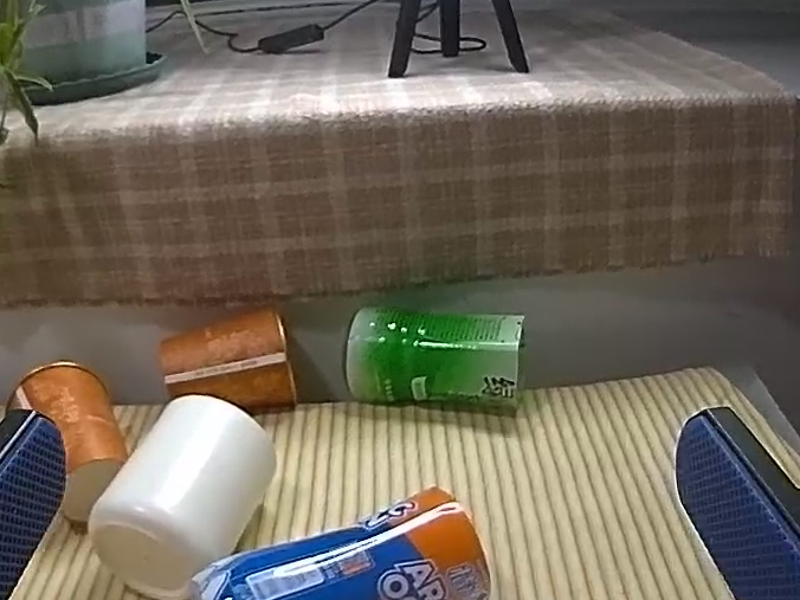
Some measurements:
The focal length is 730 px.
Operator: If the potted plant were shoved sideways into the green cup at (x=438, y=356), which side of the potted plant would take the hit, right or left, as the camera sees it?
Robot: right
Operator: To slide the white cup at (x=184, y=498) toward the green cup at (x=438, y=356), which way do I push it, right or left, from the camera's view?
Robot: right
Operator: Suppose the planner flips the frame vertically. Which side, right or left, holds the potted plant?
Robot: left
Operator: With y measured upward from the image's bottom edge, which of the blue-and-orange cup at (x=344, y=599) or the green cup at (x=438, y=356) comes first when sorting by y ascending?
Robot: the blue-and-orange cup
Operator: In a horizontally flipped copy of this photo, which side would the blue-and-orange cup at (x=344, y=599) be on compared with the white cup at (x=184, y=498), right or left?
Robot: left
